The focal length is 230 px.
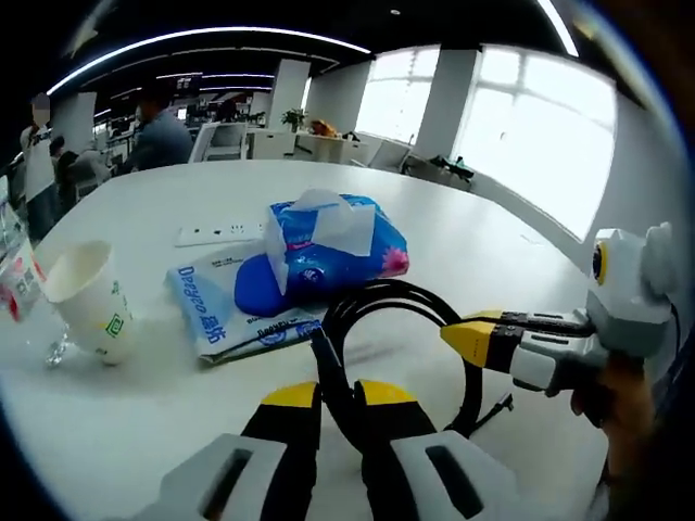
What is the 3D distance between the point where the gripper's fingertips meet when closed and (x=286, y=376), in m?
0.057

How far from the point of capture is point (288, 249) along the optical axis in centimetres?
18.3

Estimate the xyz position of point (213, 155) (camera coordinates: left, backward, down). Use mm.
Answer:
(1325, -1824, -1220)

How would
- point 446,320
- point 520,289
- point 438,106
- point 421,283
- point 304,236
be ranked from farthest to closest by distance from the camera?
point 438,106
point 520,289
point 421,283
point 304,236
point 446,320

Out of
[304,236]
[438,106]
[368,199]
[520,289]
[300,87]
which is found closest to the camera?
[304,236]

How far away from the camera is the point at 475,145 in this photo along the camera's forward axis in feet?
6.256

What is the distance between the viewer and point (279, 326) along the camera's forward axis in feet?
0.586

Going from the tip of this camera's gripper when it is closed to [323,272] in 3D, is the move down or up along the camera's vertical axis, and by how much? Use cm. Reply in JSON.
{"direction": "up", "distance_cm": 5.3}

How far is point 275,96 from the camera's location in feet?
12.748

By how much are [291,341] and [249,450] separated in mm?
135

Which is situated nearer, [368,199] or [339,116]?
[368,199]

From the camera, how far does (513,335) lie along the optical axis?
111mm

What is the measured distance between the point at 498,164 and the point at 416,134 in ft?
4.388

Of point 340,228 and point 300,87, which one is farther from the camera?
point 300,87

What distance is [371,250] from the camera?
20.8 cm

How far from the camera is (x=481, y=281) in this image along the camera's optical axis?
340 mm

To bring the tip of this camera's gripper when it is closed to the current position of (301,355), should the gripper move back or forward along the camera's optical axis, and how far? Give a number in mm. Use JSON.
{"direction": "forward", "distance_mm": 49}

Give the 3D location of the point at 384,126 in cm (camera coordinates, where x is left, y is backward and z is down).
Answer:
(-66.3, -312.7, -243.2)

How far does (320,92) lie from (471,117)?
4.361 meters

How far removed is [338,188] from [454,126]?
2438mm

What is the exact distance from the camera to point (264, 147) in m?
2.375

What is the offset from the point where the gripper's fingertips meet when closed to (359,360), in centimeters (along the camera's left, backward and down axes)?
(-1.6, -5.6, 1.9)

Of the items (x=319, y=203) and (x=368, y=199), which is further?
(x=368, y=199)

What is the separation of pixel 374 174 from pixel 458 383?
0.874 m

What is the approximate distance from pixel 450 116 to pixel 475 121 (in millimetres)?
334

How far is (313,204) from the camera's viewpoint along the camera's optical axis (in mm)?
190

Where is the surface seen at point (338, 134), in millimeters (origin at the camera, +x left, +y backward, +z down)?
(87, -2925, -2091)
